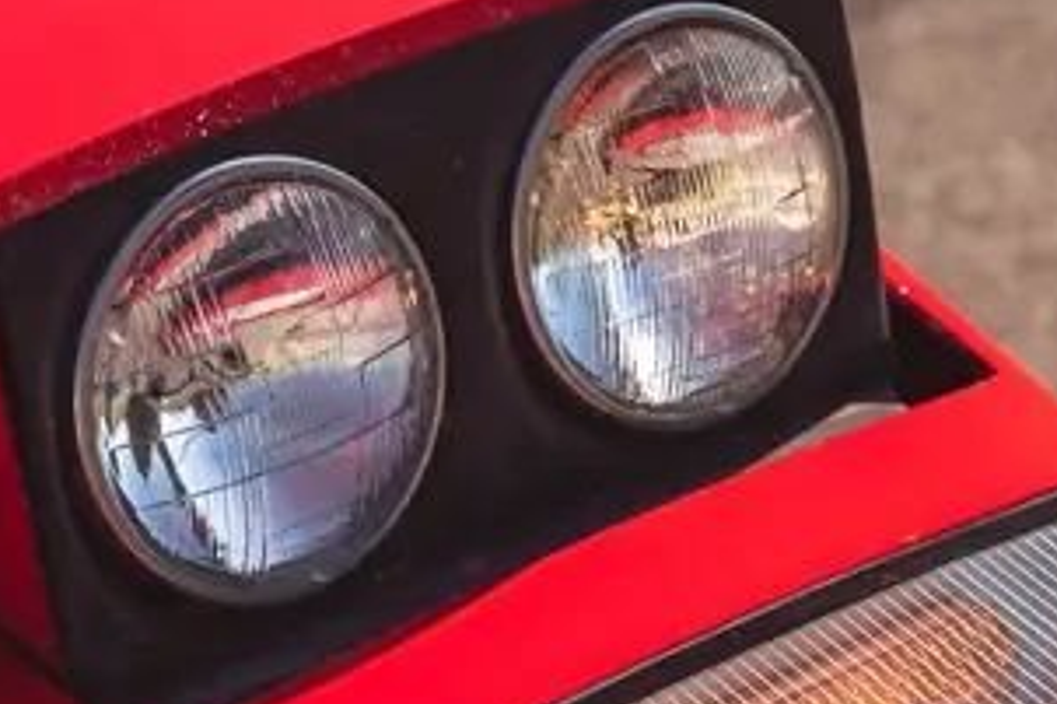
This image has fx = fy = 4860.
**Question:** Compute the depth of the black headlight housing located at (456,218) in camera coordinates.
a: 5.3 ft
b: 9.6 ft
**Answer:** a

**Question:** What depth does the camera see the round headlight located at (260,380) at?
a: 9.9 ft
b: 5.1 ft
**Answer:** b

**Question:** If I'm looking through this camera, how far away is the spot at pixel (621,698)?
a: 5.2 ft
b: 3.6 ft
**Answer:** a

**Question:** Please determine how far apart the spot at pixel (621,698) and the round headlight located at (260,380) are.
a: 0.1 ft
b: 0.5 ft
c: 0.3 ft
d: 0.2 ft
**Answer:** b

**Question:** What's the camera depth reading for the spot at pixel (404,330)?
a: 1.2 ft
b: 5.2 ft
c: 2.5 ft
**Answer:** b

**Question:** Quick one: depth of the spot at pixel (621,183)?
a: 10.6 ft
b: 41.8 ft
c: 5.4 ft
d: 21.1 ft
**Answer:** c

